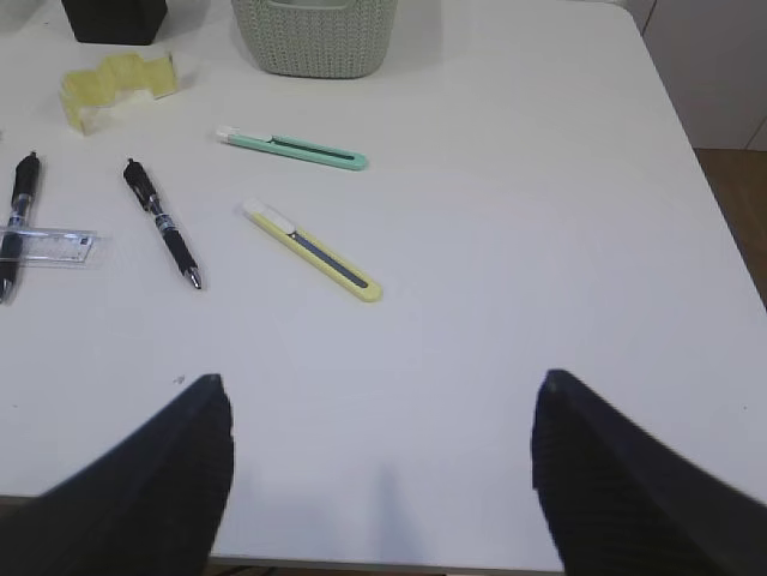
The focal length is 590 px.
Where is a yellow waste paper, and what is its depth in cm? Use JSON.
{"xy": [86, 89], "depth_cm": 50.8}
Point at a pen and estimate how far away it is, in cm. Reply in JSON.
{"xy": [137, 179], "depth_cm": 45.5}
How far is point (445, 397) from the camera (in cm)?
36.0
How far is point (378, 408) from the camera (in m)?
0.354
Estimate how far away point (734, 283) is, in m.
0.425
